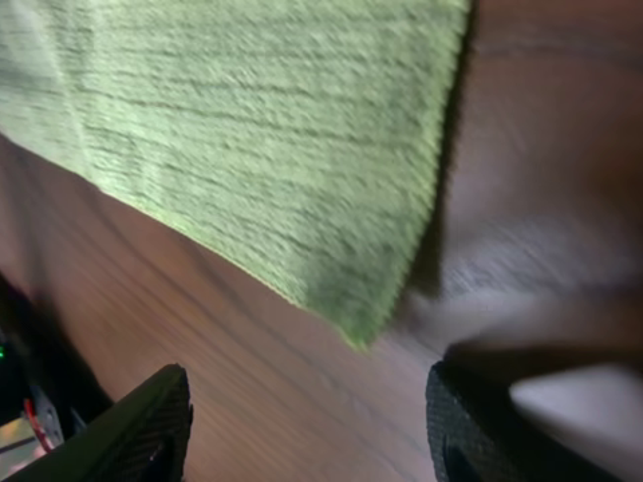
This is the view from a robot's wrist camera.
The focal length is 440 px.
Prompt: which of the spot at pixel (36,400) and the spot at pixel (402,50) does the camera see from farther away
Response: the spot at pixel (36,400)

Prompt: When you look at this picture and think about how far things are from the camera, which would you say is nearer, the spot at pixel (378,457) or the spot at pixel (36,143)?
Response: the spot at pixel (378,457)

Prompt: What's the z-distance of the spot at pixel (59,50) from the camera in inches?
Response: 7.1 inches

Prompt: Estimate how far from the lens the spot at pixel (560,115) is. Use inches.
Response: 2.6 inches

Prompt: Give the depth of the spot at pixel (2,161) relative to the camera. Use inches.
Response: 12.7 inches

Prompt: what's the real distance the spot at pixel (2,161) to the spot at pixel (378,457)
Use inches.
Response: 13.9 inches

